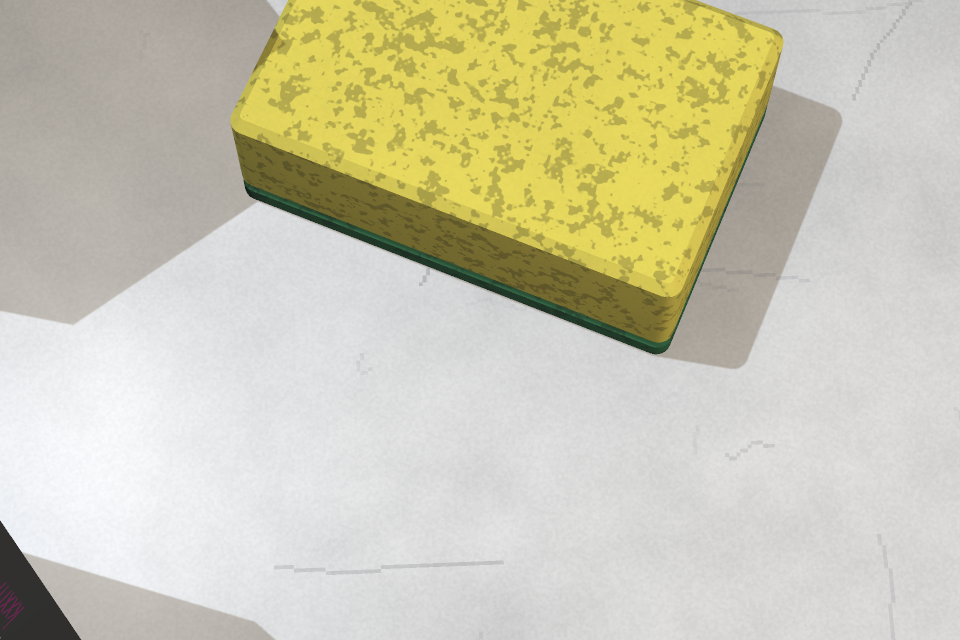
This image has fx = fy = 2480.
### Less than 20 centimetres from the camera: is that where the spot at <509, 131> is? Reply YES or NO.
NO

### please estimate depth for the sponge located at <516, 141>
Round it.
47 centimetres

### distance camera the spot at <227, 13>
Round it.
52 centimetres

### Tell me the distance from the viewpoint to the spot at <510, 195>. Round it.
46 centimetres

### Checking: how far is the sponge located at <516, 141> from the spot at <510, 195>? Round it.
1 centimetre

